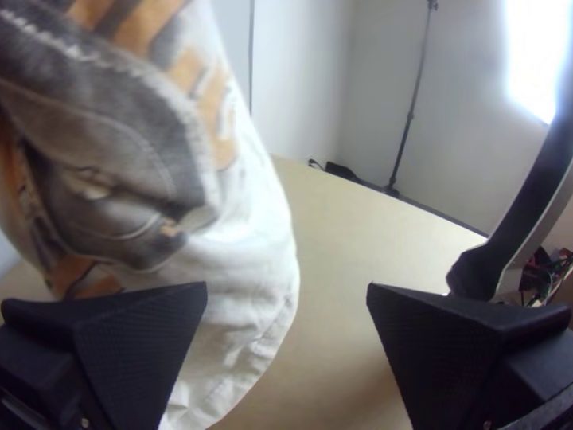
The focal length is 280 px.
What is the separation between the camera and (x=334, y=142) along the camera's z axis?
192.4 cm

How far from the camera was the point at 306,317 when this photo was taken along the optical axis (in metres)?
0.337

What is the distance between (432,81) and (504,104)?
47.7cm

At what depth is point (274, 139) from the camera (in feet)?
4.127

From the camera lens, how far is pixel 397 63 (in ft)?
4.622

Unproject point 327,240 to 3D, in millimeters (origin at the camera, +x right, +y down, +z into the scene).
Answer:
(68, 41, 448)

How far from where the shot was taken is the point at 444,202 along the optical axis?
1687 mm

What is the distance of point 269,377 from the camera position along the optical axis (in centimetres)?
27.1

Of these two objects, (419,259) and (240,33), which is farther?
(240,33)

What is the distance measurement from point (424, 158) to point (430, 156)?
0.047 meters

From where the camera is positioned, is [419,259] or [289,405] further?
[419,259]

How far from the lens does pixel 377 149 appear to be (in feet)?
5.973

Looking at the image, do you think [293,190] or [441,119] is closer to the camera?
[293,190]

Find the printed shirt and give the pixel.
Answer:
(249, 248)

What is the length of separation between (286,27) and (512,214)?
3.680 ft

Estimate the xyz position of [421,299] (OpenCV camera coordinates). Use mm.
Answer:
(40, 25, 71)

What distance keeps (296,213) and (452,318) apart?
446 millimetres

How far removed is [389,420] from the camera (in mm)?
226
